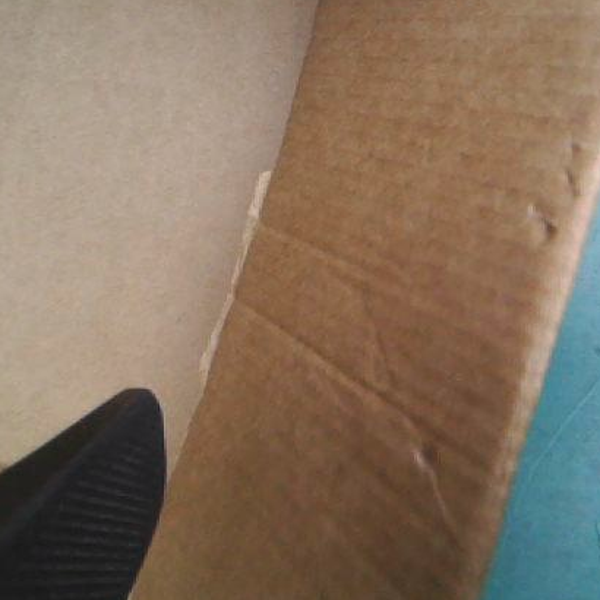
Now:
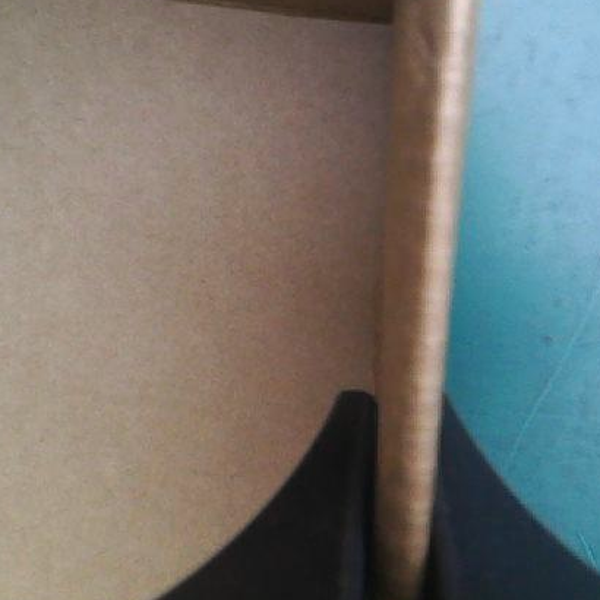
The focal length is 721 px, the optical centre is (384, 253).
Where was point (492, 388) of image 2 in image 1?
[546, 383]
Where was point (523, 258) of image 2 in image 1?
[591, 280]
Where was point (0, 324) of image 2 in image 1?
[162, 250]
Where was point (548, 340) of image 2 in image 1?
[599, 351]
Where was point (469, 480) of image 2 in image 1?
on the gripper
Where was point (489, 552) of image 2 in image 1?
on the gripper
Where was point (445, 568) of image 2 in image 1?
on the gripper
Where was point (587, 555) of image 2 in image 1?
out of view
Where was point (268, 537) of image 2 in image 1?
on the gripper
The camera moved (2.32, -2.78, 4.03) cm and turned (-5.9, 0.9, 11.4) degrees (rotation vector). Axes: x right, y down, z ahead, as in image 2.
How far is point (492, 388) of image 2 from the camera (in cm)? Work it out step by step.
Match in image 1: (546, 383)
Lens distortion: small
With the camera's turn undone = (546, 383) rotated by (5.9, -0.9, -11.4) degrees = (547, 275)
Shift in y = 275 − 388 = -113 px
Pixels from centre = 275 − 253 = 22 px
Depth = (focal length × move down − pixels from centre × move ahead) ÷ shift = (721 × (-2.78) − 22 × 4.03) ÷ (-113) = (-2004.38 − 88.66) ÷ (-113) = -2093.04 ÷ (-113) = 18.5 cm
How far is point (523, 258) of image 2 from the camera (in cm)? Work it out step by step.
Match in image 1: (591, 280)
Lens distortion: small
With the camera's turn undone = (591, 280) rotated by (5.9, -0.9, -11.4) degrees = (574, 166)
Shift in y = 166 − 258 = -92 px
Pixels from centre = 166 − 253 = -87 px
Depth = (focal length × move down − pixels from centre × move ahead) ÷ shift = (721 × (-2.78) − (-87) × 4.03) ÷ (-92) = (-2004.38 − (-350.61)) ÷ (-92) = -1653.77 ÷ (-92) = 18.0 cm
